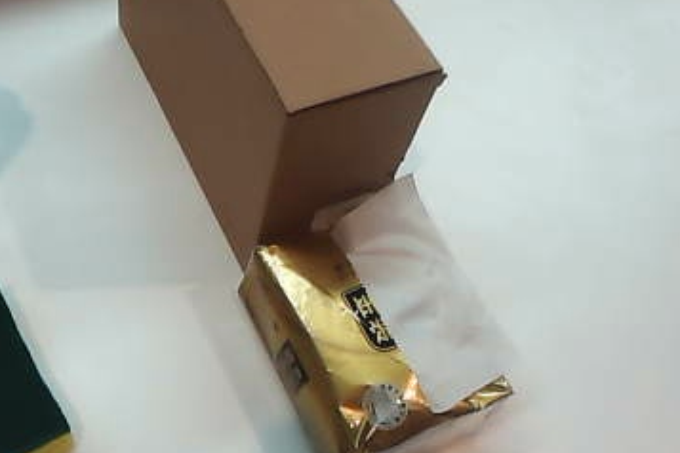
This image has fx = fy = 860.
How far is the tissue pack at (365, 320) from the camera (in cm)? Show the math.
True span ≈ 13.0 cm
Edge pixels: (323, 235), (428, 449)
Apparent span = √((428 − 323)² + (449 − 235)²) = 238 px
Distance from the camera = focal length × true span ÷ apparent span = 860 × 13.0 ÷ 238 = 47.0 cm
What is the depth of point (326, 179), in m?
0.477
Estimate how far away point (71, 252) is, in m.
0.541
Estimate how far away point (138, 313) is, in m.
0.525
